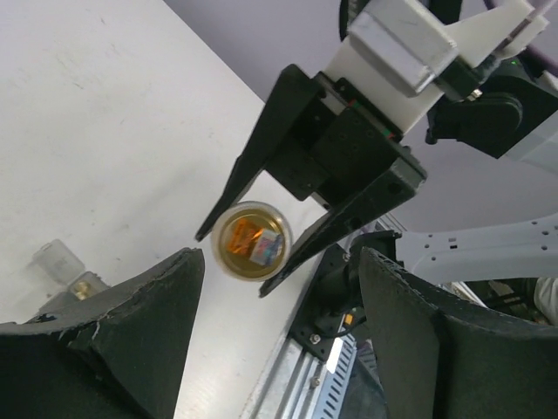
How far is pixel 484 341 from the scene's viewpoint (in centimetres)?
5.6

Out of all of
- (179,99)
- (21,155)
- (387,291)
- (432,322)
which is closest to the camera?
(432,322)

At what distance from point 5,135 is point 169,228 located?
0.197 meters

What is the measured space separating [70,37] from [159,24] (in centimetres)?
17.3

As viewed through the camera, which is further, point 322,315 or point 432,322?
point 322,315

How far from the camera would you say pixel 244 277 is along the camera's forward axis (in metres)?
0.177

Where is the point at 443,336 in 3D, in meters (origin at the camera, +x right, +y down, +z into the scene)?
(0.034, 0.025, 0.069)

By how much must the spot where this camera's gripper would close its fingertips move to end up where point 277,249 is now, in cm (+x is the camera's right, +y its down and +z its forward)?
(-0.1, 0.1, 2.9)

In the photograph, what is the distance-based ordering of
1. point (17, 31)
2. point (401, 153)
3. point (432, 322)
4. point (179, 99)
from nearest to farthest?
1. point (432, 322)
2. point (401, 153)
3. point (17, 31)
4. point (179, 99)

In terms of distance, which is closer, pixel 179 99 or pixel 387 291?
pixel 387 291

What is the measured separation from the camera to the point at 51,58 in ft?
1.433

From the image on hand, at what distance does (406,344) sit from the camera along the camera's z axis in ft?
0.295

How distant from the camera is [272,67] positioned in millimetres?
673

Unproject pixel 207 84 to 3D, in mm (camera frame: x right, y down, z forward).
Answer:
(-127, -225, 596)

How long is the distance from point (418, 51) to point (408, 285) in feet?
0.315

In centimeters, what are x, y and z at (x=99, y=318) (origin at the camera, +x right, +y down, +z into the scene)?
(-3.8, 2.2, 7.1)

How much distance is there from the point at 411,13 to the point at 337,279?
38.6 centimetres

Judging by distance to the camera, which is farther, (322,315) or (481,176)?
(481,176)

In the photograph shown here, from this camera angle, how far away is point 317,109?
0.684 feet

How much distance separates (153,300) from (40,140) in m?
0.387

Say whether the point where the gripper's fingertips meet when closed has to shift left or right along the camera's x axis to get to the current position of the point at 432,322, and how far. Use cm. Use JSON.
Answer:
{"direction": "right", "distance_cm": 3.3}

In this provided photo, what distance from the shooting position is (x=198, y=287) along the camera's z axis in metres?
0.144

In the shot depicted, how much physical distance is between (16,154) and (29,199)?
0.179 feet

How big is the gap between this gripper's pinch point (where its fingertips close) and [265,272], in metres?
0.032

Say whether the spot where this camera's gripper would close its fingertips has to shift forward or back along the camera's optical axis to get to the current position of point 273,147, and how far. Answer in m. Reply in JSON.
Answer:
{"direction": "forward", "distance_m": 0.055}

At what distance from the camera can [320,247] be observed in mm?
215

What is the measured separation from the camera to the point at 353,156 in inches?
8.15
